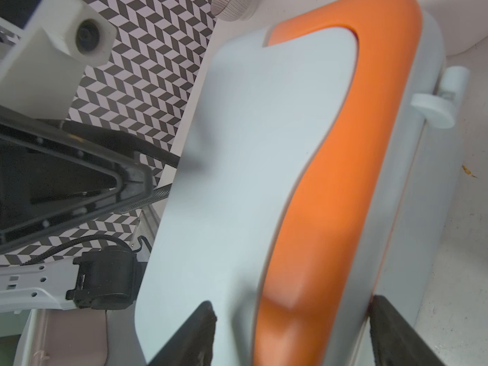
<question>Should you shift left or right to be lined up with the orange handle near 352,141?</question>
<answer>Right.</answer>
